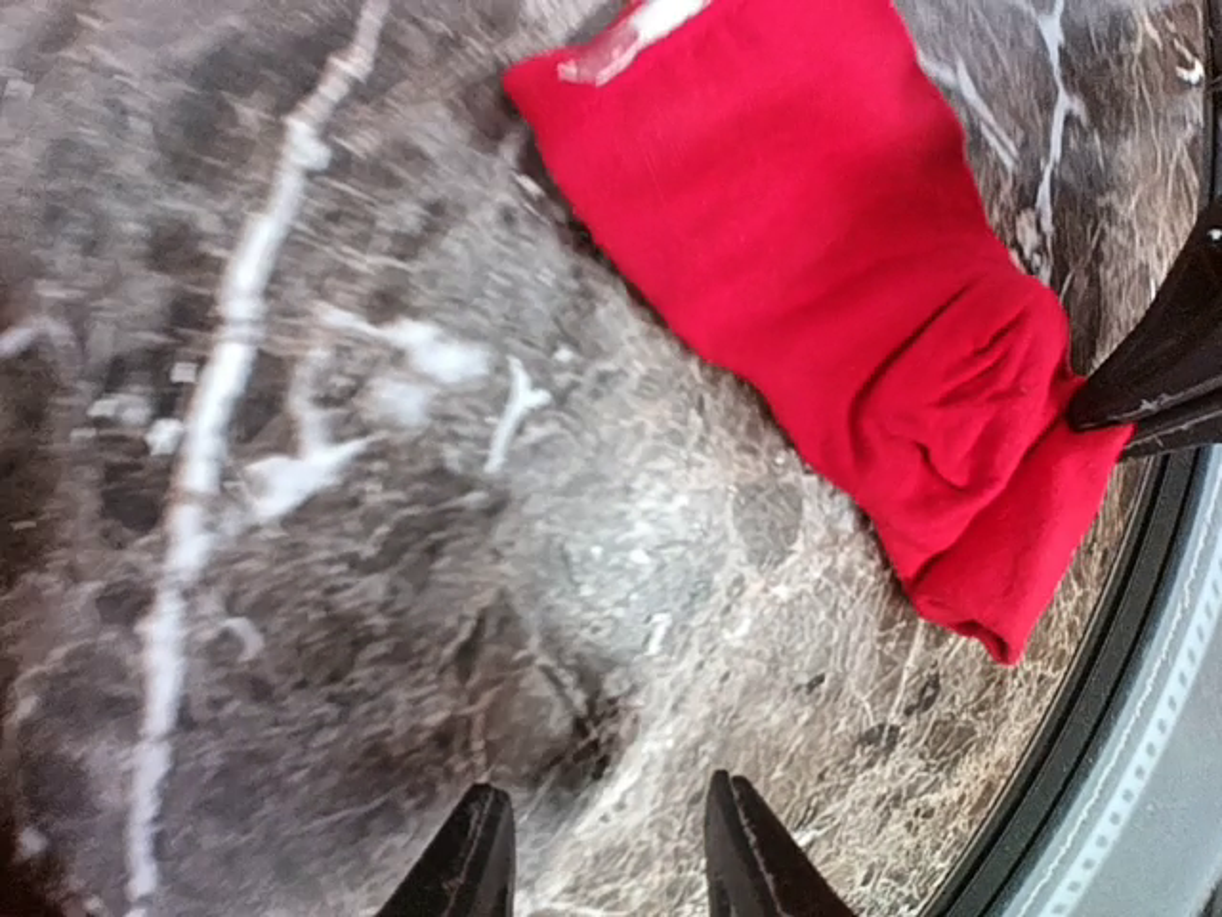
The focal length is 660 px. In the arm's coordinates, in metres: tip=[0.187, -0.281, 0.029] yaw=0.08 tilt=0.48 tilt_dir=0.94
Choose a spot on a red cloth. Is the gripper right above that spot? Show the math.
Red cloth: pixel (770, 172)
Spot straight below the gripper: (571, 745)
Offset right in the image ≈ 0.036 m
Offset up in the image ≈ 0.101 m
Image right, in the arm's axes = (cos(yaw), sin(yaw)) = (cos(0.08), sin(0.08)) = (0.997, 0.080)
Image up, in the arm's axes = (-sin(yaw), cos(yaw)) = (-0.080, 0.997)
Move = offset right * image right + offset up * image up = 0.036 * (0.997, 0.080) + 0.101 * (-0.080, 0.997) = (0.028, 0.104) m
Target = tip + move = (0.187, -0.281) + (0.028, 0.104) = (0.215, -0.177) m
Distance to move = sqrt(0.028^2 + 0.104^2) = 0.108 m
Lined up (within 0.02 m)? 0.108 >= 0.02, so no
